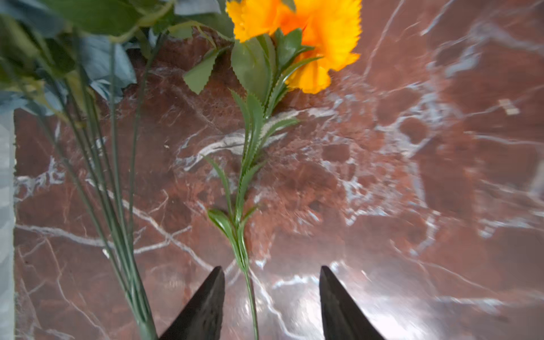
> Report the depth value at the orange bloom @ (x=297, y=38). (in centimetres) Tell me briefly.
Roughly 10.8 cm.
> From where the camera is, is the point at (x=252, y=19) the more distant one compared to the point at (x=325, y=158)?
no
> Which has the larger depth value, the point at (x=259, y=257) or the point at (x=341, y=288)? Tell me briefly.
The farther one is the point at (x=259, y=257).
> The point at (x=438, y=297): less than 10 cm from camera?
no
> does the camera sit more than 30 cm from the point at (x=286, y=313)
no
> Looking at this photo, what's the depth of the point at (x=336, y=115)? (in centimetres) Tell me briefly.
Depth: 14.0 cm.
